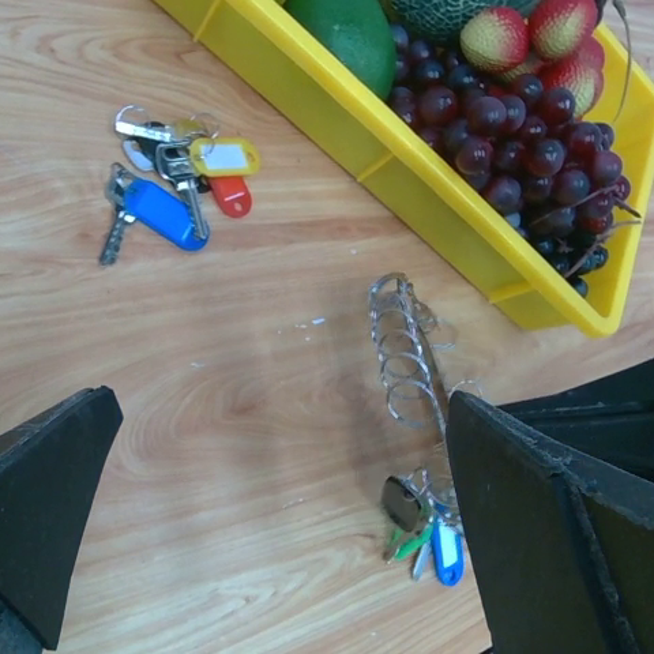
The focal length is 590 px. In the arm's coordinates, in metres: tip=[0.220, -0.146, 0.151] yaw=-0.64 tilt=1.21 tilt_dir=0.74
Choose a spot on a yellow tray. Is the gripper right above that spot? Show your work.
Yellow tray: at (247, 30)
Where the gripper would land: (133, 444)
Gap right in the picture ≈ 0.034 m
Gap up in the picture ≈ 0.214 m
Picture right, in the arm's axes = (cos(yaw), sin(yaw)) = (cos(-0.64), sin(-0.64)) = (0.802, -0.597)
Picture up, in the arm's axes = (-sin(yaw), cos(yaw)) = (0.597, 0.802)
Move = gap right × picture right + gap up × picture up = 0.034 × (0.802, -0.597) + 0.214 × (0.597, 0.802) = (0.155, 0.151) m
New position = tip + move = (0.220, -0.146) + (0.155, 0.151) = (0.375, 0.005) m
Distance to move = √(0.155² + 0.151²) = 0.216 m
Lined up (within 0.02 m)? 0.216 ≥ 0.02, so no
